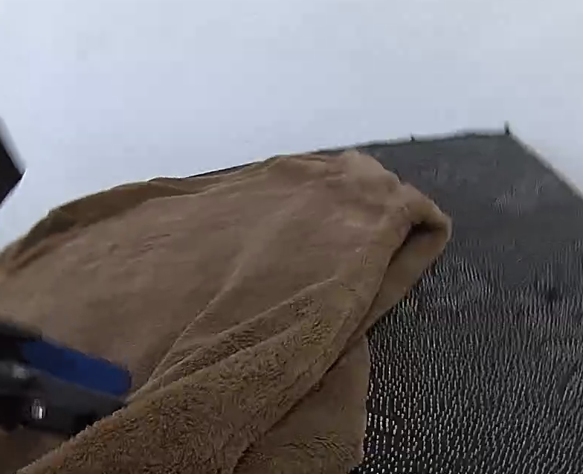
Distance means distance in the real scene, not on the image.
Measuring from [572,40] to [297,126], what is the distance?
1.396ft

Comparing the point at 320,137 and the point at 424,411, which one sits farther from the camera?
the point at 320,137

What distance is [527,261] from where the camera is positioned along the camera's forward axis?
0.898 ft

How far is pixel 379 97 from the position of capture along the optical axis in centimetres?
62.2

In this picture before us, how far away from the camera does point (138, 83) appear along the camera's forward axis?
2.224 ft

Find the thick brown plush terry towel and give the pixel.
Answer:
(231, 312)

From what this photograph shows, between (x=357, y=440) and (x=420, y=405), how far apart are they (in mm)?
35

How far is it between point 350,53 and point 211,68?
19.8cm

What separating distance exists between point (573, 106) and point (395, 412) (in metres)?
0.578

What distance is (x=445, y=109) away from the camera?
60.7 cm

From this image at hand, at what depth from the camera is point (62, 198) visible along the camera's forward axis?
79.9 cm

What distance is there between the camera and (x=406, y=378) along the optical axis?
209 mm

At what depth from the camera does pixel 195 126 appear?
69.4cm

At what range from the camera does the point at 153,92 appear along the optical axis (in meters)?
0.680

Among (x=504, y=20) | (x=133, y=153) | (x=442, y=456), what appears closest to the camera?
(x=442, y=456)

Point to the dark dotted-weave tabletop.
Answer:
[566,356]

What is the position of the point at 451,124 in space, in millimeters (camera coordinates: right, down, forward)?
(223, -166, 615)

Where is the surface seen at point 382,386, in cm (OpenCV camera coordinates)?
(4.4, 6.8, 20.6)

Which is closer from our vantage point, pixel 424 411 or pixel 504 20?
pixel 424 411
